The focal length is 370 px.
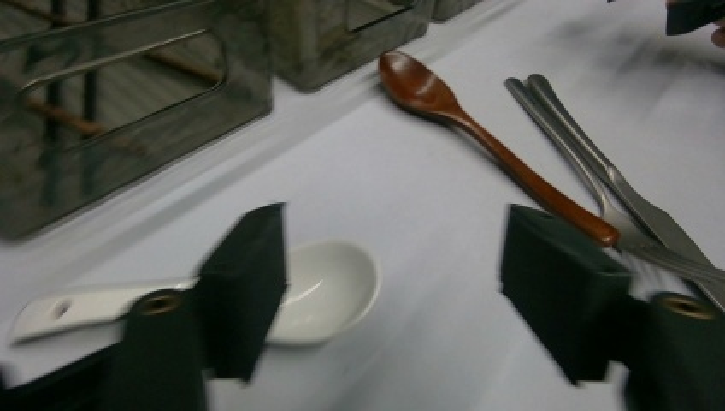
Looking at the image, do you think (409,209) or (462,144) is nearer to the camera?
(409,209)

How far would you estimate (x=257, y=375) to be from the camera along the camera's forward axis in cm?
13.5

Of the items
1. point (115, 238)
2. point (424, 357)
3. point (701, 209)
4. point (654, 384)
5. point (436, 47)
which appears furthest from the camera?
point (436, 47)

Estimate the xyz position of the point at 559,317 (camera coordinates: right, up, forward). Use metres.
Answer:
(0.040, -0.023, 0.075)

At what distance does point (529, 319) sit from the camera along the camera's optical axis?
0.09 m

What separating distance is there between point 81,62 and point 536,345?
0.689 feet

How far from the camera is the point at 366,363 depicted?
0.14 m

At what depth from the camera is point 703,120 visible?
27.6 cm

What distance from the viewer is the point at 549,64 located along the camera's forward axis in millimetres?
311

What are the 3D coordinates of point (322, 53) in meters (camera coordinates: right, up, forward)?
(-0.026, 0.097, 0.236)

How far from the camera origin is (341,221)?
0.18 m

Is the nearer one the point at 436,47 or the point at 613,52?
the point at 436,47

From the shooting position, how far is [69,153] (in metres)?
0.15

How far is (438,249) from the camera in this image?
17.9 centimetres

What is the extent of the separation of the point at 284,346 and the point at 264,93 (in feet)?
0.48

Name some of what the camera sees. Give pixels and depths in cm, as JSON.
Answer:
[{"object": "white ceramic spoon", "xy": [330, 286], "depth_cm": 16.0}, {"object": "brown wooden spoon", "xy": [477, 136], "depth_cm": 22.2}]

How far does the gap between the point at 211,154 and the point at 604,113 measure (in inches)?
10.72

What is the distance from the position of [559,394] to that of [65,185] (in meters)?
0.22
